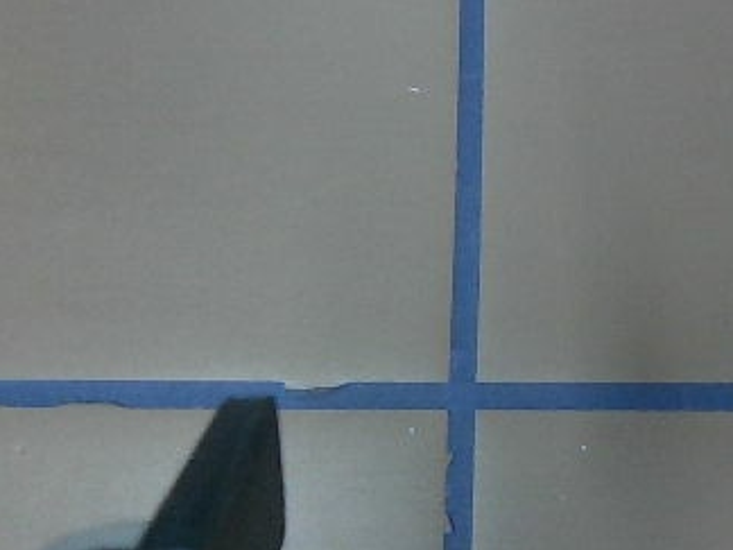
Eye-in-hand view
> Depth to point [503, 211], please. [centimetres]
around 38.7 centimetres
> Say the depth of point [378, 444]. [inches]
around 15.0 inches
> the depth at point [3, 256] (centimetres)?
around 41.2 centimetres
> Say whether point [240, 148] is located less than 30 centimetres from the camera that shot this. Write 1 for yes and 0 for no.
0
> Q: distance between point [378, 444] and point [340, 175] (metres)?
around 0.099 metres
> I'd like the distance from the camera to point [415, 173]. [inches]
around 15.5 inches
